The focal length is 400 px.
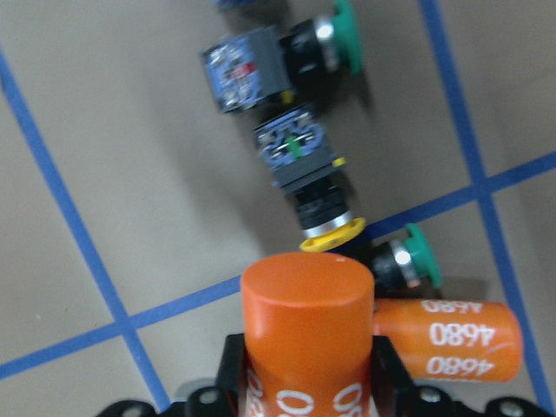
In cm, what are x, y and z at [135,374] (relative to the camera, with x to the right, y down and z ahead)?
(-10.3, 11.8, 28.3)

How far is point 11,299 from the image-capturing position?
0.904ft

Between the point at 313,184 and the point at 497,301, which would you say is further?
the point at 497,301

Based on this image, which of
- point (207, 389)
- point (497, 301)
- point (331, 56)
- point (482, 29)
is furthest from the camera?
point (497, 301)

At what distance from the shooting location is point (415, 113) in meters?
0.248

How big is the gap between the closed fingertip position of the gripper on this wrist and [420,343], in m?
0.089

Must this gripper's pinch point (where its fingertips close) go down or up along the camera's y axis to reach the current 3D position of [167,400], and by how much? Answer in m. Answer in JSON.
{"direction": "down", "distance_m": 0.079}

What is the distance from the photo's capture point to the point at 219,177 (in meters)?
0.257

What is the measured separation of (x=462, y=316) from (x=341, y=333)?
12.5cm

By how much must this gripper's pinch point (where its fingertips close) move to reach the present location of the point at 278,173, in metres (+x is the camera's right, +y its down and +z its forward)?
(-0.014, -0.078, 0.063)

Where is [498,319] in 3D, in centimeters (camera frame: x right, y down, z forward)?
(11.9, 6.1, 22.1)

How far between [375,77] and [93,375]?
0.912ft

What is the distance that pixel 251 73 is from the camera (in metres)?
0.211

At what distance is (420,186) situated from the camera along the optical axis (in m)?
0.255

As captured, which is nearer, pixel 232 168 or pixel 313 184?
pixel 313 184

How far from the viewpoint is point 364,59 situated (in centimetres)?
24.3

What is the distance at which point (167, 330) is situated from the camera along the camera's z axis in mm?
276

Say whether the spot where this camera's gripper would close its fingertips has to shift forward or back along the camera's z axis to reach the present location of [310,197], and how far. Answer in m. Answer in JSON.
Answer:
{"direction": "forward", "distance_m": 0.067}

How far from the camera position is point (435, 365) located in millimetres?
221

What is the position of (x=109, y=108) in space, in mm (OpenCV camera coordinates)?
(-108, -62, 251)

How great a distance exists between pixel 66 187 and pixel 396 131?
21.4 cm

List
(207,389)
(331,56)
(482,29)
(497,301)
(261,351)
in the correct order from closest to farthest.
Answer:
(207,389), (261,351), (331,56), (482,29), (497,301)

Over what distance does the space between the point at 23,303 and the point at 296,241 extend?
0.193 metres

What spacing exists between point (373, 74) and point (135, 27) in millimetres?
146

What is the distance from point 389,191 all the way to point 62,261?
0.727 ft

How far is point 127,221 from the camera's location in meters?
0.264

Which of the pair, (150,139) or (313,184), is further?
(150,139)
